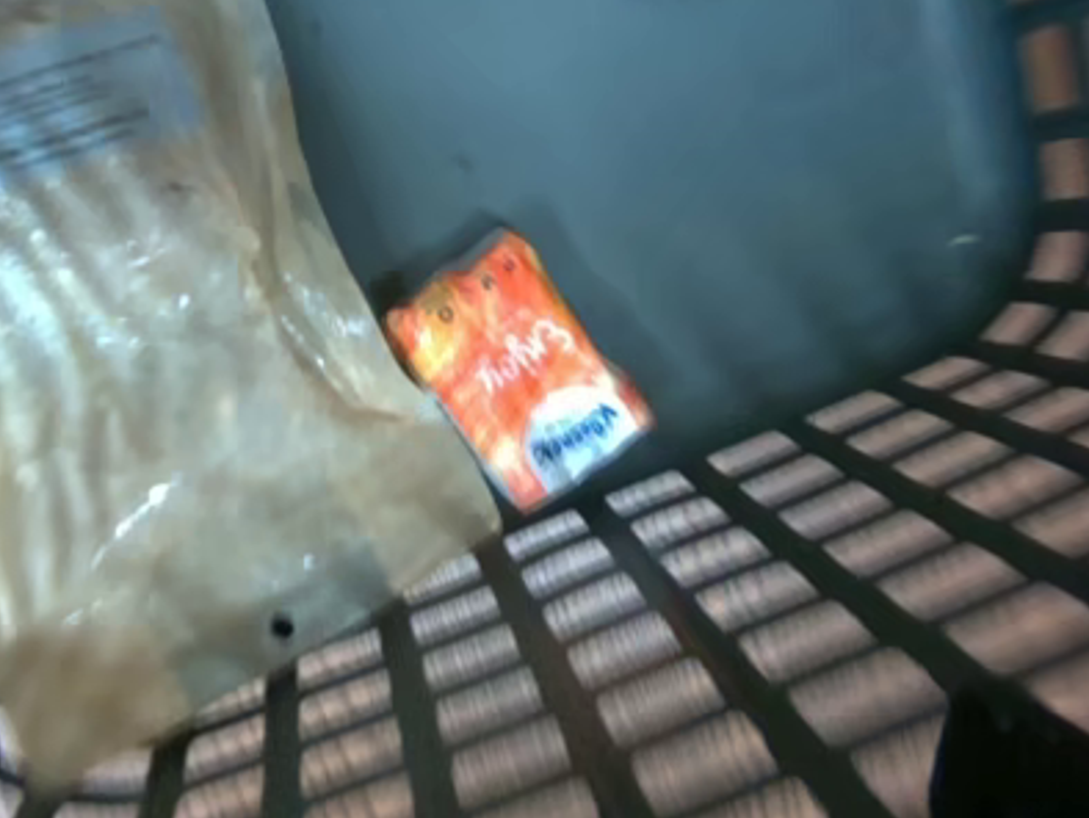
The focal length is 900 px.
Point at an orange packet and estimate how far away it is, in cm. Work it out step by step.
Location: (518, 371)
Edges: (444, 273), (592, 470)
Size in the image = √((592 − 444)² + (470 − 273)²) = 246 px
Actual size ≈ 7.7 cm
Distance from the camera = focal length × actual size ÷ size in the image = 900 × 7.7 ÷ 246 = 28.2 cm
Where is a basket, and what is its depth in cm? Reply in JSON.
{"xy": [1079, 471], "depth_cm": 22.2}
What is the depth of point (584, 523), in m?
0.285
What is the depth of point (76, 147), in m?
0.237
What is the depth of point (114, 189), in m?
0.244
